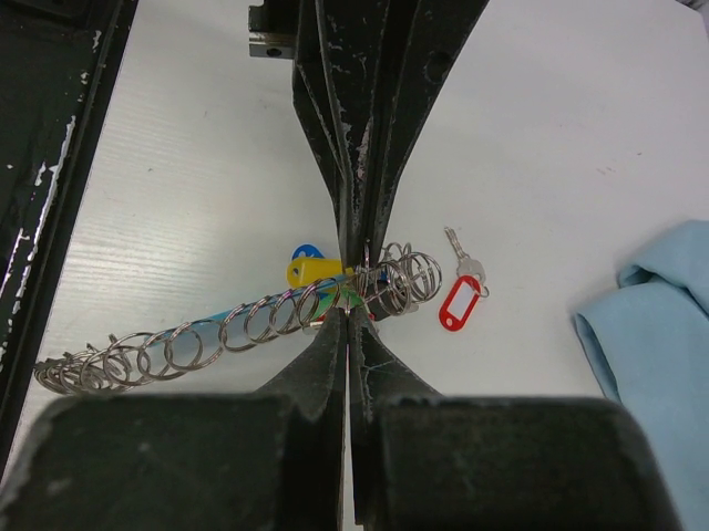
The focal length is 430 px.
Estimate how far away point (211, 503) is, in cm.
2.9
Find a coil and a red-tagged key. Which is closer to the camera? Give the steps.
Coil: pixel (404, 281), depth ≈ 17.8 cm
Red-tagged key: pixel (459, 304), depth ≈ 33.0 cm
Comparison: 17.8 < 33.0
Closer to the camera: coil
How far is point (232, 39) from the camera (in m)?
0.326
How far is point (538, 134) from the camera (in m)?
0.423
